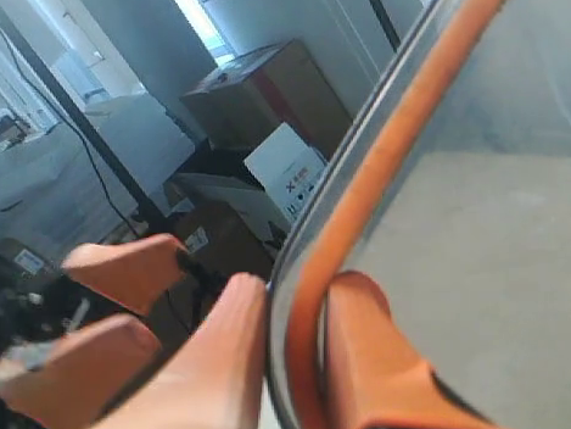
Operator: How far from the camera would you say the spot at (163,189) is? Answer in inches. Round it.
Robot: 92 in.
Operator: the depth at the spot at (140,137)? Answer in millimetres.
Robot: 2200 mm.
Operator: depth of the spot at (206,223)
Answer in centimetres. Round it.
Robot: 218 cm.
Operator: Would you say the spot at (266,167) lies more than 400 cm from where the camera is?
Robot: No.
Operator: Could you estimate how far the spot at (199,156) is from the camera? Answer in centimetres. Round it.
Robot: 237 cm.
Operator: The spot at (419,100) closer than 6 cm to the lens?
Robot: No.
